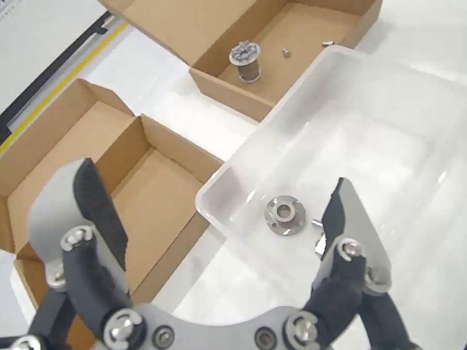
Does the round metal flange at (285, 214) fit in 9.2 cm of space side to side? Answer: Yes.
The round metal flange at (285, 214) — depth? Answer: Roughly 13.2 in.
